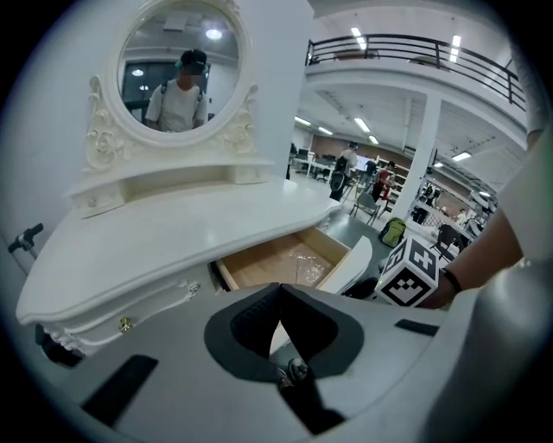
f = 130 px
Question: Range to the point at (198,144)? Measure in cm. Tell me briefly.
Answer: Approximately 40.3 centimetres.

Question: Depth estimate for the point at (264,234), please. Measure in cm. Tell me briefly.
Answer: It's 26.1 centimetres away.

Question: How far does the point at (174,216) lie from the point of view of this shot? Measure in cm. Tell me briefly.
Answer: 25.2 centimetres from the camera.

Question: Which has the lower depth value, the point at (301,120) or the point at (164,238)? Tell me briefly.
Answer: The nearer one is the point at (164,238).

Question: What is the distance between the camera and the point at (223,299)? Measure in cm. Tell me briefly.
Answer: Close to 7.6 centimetres.

